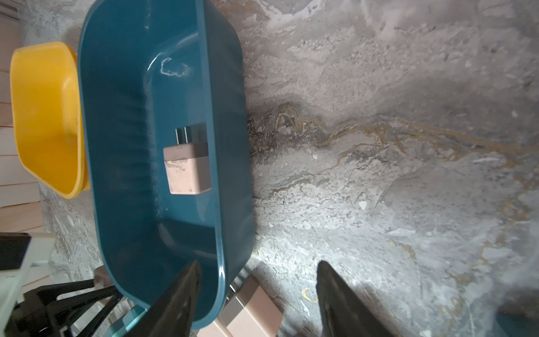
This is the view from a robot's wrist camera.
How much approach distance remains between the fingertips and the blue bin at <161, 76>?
Estimated 17.0 centimeters.
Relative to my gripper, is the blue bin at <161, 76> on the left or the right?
Left!
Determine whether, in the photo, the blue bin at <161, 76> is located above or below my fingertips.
In the photo, the blue bin at <161, 76> is above the fingertips.
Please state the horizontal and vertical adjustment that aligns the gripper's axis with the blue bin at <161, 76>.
Shift 11.4 centimeters to the left and 7.8 centimeters up.
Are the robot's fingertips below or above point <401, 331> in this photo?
In the photo, the robot's fingertips are above point <401, 331>.
